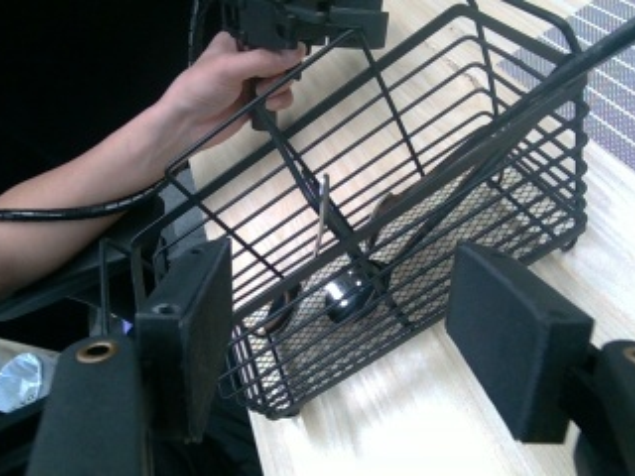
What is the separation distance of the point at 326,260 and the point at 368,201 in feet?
0.580

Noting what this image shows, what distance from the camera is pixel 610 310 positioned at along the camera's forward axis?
22.7 centimetres

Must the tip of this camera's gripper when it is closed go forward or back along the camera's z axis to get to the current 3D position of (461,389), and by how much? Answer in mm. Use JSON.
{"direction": "forward", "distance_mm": 126}

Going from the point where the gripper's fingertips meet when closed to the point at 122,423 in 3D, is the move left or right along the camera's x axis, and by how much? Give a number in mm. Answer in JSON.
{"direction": "left", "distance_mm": 28}

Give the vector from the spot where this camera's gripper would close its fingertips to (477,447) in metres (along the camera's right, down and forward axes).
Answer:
(0.077, 0.100, 0.110)

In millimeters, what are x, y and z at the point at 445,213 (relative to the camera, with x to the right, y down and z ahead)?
(61, -12, 208)

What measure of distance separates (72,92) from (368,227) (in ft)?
3.643

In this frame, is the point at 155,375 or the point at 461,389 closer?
the point at 155,375

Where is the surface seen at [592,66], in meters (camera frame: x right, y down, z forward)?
(0.087, -0.055, 0.140)

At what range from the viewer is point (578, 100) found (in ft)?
0.543

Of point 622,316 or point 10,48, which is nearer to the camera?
point 622,316

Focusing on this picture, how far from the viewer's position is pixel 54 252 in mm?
387

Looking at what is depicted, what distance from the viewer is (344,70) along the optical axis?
427 mm

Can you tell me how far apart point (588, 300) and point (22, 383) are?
1306 millimetres

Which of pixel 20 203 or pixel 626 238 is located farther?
pixel 20 203

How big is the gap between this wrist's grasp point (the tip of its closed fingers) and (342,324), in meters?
0.147

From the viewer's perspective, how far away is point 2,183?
105.7cm

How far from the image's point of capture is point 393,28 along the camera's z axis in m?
0.424

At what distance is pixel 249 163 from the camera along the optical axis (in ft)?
0.703

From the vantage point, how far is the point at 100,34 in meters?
0.949

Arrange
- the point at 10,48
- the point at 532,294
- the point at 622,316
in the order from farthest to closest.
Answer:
1. the point at 10,48
2. the point at 622,316
3. the point at 532,294

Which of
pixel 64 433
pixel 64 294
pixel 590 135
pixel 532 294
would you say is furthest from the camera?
pixel 64 294

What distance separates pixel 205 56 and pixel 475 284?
0.321m

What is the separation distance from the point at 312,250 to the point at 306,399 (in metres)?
0.119

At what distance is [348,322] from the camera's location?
25.0 cm

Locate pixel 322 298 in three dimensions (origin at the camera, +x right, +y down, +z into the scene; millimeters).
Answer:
(3, 39, 277)

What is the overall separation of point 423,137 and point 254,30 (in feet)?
0.492
